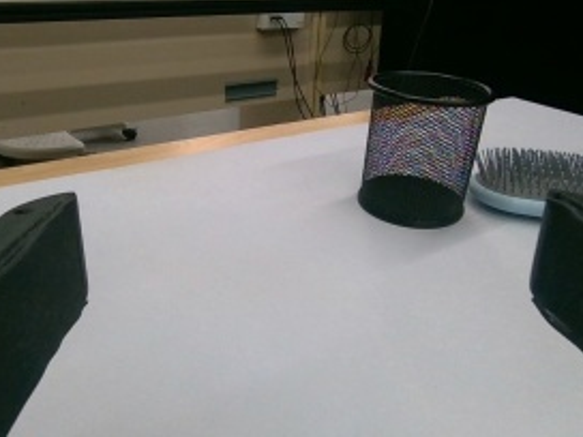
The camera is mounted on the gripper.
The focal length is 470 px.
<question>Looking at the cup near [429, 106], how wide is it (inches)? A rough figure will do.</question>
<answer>3 in</answer>
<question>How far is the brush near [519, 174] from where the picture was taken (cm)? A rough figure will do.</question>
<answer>38 cm</answer>
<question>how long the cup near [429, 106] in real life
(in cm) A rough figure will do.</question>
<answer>12 cm</answer>
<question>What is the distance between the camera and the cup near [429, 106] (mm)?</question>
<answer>303 mm</answer>
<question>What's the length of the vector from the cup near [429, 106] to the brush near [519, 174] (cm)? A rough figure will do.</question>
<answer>13 cm</answer>
